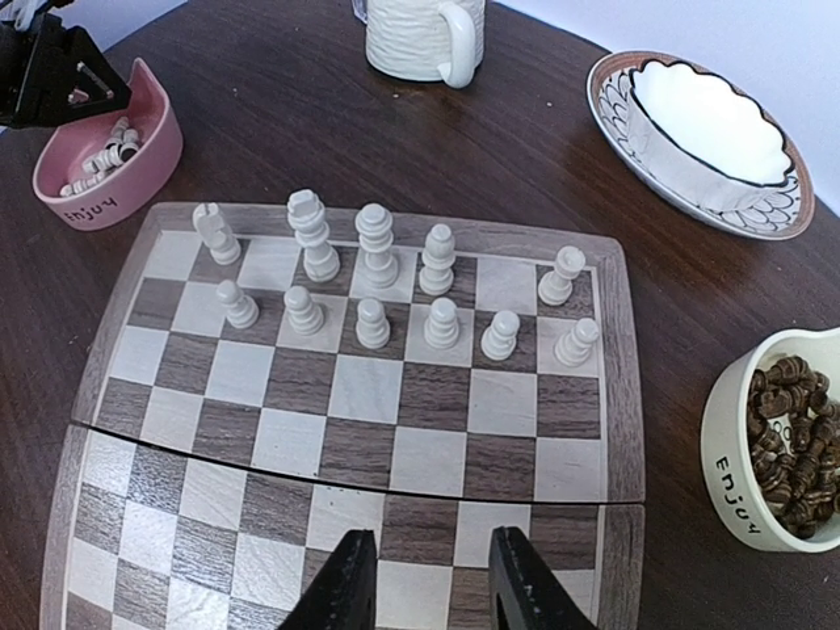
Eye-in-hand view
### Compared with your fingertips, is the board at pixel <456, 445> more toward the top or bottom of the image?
top

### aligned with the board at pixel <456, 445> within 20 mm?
no

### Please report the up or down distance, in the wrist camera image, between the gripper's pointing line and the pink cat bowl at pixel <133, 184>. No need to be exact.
up by 66 mm

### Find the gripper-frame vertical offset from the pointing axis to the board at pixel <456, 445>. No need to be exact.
down by 39 mm

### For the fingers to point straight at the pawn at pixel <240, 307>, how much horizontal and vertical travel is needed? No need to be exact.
left by 89 mm, then up by 9 mm

